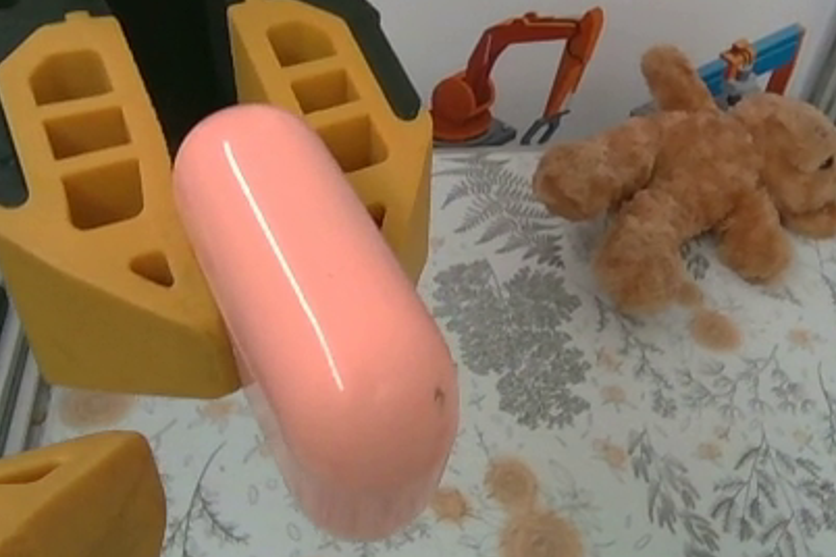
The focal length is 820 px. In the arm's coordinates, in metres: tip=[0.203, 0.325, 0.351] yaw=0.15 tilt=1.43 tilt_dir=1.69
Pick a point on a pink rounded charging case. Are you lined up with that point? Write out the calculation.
Pink rounded charging case: pixel (346, 362)
Going straight down, the gripper lands: below the image
Error right in the image ≈ -0.023 m
Error up in the image ≈ 0.007 m
Image right, in the arm's axes = (cos(yaw), sin(yaw)) = (cos(0.15), sin(0.15)) = (0.989, 0.149)
Image up, in the arm's axes = (-sin(yaw), cos(yaw)) = (-0.149, 0.989)
Move = error right * image right + error up * image up = -0.023 * (0.989, 0.149) + 0.007 * (-0.149, 0.989) = (-0.024, 0.003) m
Goal = tip + move = (0.203, 0.325) + (-0.024, 0.003) = (0.179, 0.328) m
Length of the move = sqrt((-0.024)^2 + 0.003^2) = 0.024 m
Lined up (within 0.02 m)? 0.024 >= 0.02, so no
